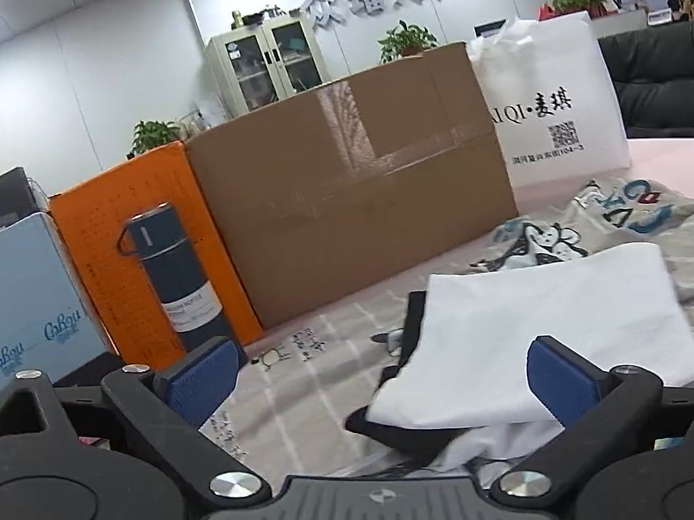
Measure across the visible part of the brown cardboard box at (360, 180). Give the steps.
True span ≈ 40.9 cm
Edges: (221, 236), (493, 128)
Span in the image = √((493 - 221)² + (236 - 128)²) = 293 px
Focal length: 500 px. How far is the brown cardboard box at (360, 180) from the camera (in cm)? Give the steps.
Depth = focal length × true span / span in the image = 500 × 40.9 / 293 = 69.8 cm
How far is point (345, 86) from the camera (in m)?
0.64
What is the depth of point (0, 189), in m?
2.91
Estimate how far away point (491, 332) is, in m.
0.40
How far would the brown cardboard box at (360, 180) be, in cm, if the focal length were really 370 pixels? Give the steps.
Depth = focal length × true span / span in the image = 370 × 40.9 / 293 = 51.6 cm
